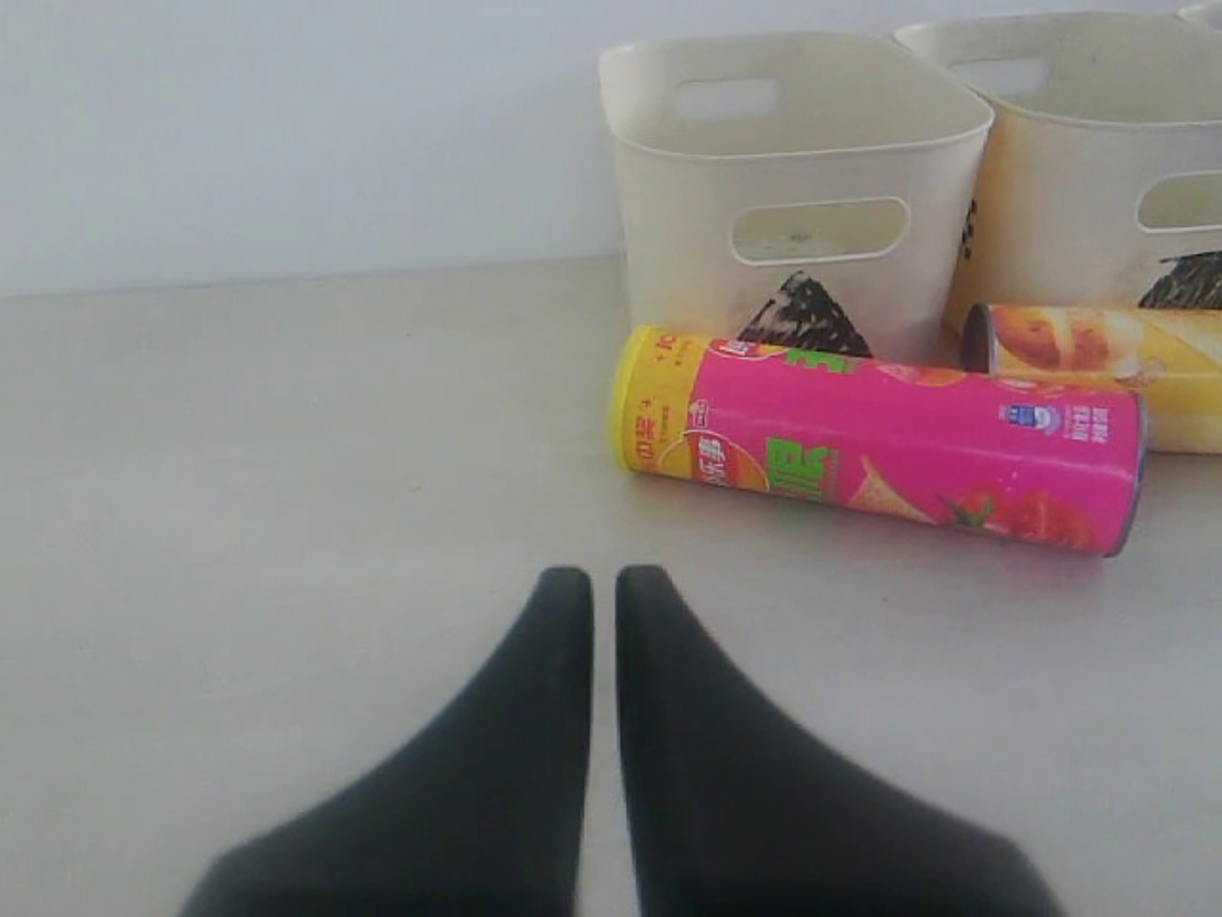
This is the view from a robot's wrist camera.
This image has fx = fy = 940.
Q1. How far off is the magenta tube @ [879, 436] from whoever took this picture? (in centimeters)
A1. I'd say 38.0 centimeters.

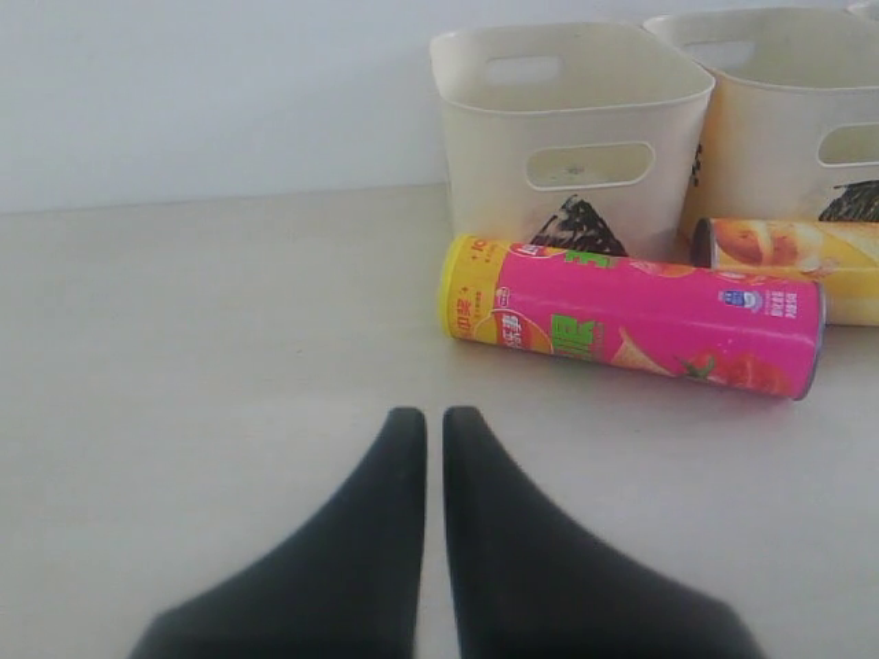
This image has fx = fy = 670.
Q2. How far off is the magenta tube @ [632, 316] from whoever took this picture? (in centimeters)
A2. I'd say 38.0 centimeters.

